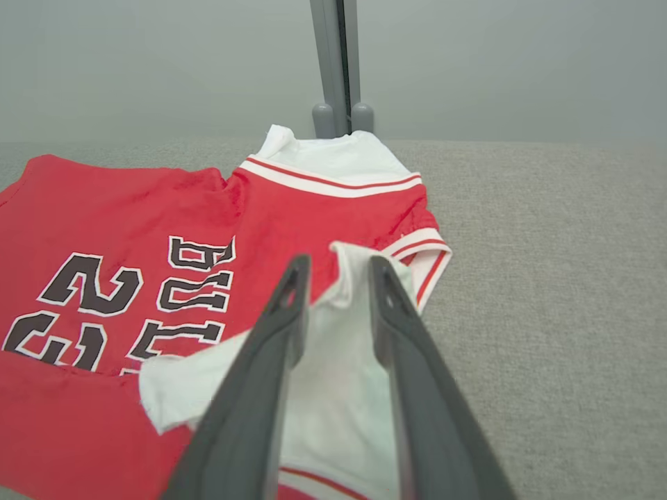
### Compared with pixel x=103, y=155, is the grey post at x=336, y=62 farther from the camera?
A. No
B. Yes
B

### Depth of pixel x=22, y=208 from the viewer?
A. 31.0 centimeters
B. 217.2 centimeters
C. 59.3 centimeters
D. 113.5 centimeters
A

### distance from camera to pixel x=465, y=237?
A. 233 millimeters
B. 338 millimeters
A

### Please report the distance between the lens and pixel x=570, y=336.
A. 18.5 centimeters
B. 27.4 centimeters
A

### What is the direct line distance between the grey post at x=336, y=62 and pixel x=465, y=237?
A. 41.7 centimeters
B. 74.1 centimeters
A

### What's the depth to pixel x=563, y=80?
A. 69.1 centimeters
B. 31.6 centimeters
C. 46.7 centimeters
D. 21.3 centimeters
C

